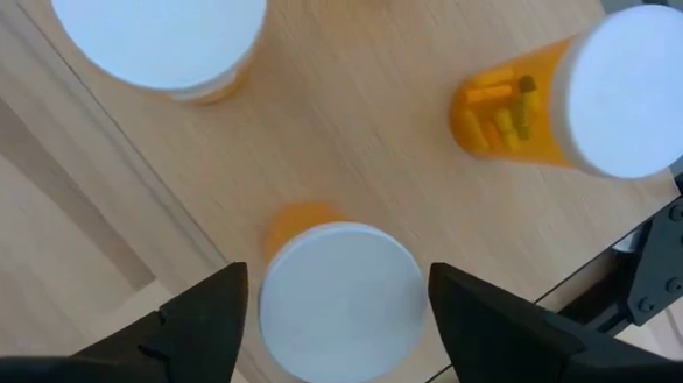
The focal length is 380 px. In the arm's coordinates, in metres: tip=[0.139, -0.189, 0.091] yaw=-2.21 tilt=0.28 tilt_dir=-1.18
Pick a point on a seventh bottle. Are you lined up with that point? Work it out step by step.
Seventh bottle: at (342, 304)
Going straight down, the gripper lands at: (344, 276)
Error right in the picture: about -0.003 m
Error up in the picture: about -0.005 m
Picture right, in the arm's axes = (cos(yaw), sin(yaw)) = (cos(-2.21), sin(-2.21)) = (-0.597, -0.803)
Picture up, in the arm's axes = (-sin(yaw), cos(yaw)) = (0.803, -0.597)
Move = error right * picture right + error up * picture up = -0.003 * (-0.597, -0.803) + (-0.005) * (0.803, -0.597) = (-0.002, 0.005) m
New position = tip + move = (0.139, -0.189) + (-0.002, 0.005) = (0.137, -0.184) m
Length of the move = sqrt((-0.002)^2 + 0.005^2) = 0.005 m
Lined up (within 0.02 m)? 0.005 < 0.02, so yes
